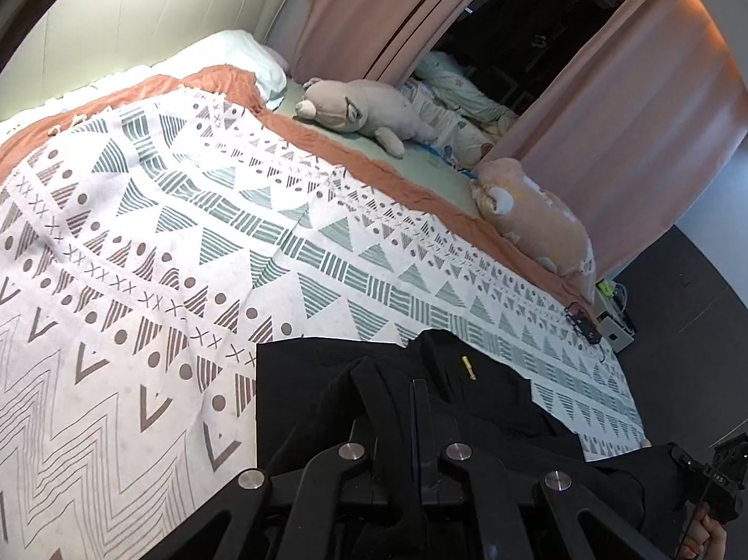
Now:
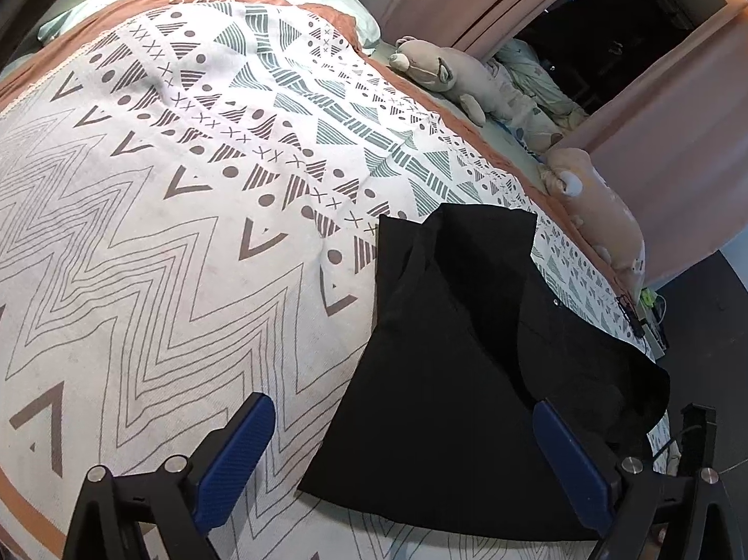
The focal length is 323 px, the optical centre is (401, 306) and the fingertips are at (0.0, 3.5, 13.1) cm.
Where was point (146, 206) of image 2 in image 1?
[65, 393]
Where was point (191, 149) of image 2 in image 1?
[86, 318]
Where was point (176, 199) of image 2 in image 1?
[84, 382]
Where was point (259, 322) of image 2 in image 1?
[164, 489]
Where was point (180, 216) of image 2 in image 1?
[91, 398]
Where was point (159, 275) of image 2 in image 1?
[90, 458]
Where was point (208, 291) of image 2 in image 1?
[125, 465]
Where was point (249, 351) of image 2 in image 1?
[162, 514]
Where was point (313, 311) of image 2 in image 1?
[199, 473]
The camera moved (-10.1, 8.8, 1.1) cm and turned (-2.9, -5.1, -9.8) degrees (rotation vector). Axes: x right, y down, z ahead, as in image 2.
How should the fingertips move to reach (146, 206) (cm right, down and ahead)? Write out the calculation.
Match in image 1: (65, 393)
Lens distortion: too large to triangulate
Depth by eye ~ 16.4 cm
Right of the camera ~ -17.7 cm
Down from the camera ~ -7.0 cm
From the fingertips = (right, down, depth) - fingertips = (-17.7, -7.0, 16.4) - (0.0, 3.5, 13.1) = (-17.7, -10.5, 3.3) cm
Is that point where the fingertips would close? no
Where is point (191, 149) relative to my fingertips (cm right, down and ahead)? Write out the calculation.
Match in image 1: (86, 318)
Lens distortion: too large to triangulate
Depth by eye ~ 21.6 cm
Right of the camera ~ -18.6 cm
Down from the camera ~ -14.0 cm
From the fingertips = (right, down, depth) - fingertips = (-18.6, -14.0, 21.6) - (0.0, 3.5, 13.1) = (-18.6, -17.5, 8.5) cm
Is that point where the fingertips would close? no
